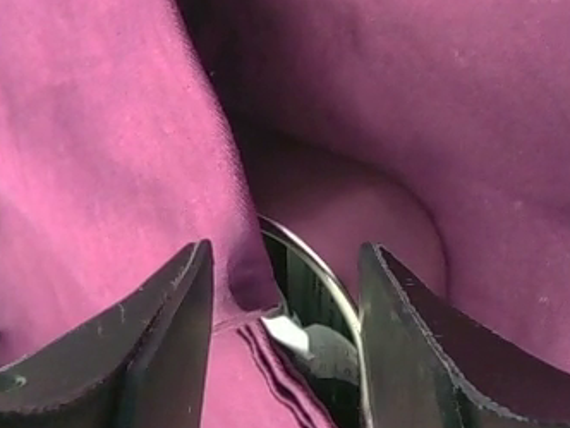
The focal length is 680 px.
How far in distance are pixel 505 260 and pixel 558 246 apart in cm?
1.6

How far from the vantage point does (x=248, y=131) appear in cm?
20.4

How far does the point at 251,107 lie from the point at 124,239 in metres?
0.058

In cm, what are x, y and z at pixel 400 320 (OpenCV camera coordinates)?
(1.7, 1.5, 9.8)

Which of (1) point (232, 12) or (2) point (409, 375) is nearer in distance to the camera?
(2) point (409, 375)

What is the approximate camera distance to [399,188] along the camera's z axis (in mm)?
176

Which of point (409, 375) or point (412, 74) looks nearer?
point (409, 375)

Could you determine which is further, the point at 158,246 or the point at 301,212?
the point at 158,246

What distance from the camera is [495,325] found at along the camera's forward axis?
180 millimetres

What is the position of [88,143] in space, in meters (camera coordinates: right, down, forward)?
(-0.054, -0.019, 0.185)

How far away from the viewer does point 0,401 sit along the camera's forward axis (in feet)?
0.212

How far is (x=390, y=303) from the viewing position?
0.106 metres

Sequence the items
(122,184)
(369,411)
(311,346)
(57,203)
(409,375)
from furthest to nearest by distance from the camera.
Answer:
1. (57,203)
2. (122,184)
3. (311,346)
4. (369,411)
5. (409,375)

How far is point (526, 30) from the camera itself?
137mm

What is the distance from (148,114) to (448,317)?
9.5cm

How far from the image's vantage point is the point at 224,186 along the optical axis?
14.7cm

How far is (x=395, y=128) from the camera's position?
0.173 metres

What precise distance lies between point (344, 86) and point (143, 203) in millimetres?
61

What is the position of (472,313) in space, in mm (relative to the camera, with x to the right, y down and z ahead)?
(51, 27, 184)

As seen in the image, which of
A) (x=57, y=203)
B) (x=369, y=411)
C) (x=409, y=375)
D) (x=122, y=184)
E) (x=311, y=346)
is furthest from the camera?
(x=57, y=203)

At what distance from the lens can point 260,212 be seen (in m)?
0.146

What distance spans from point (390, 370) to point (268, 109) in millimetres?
118

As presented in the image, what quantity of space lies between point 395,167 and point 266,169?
35 millimetres
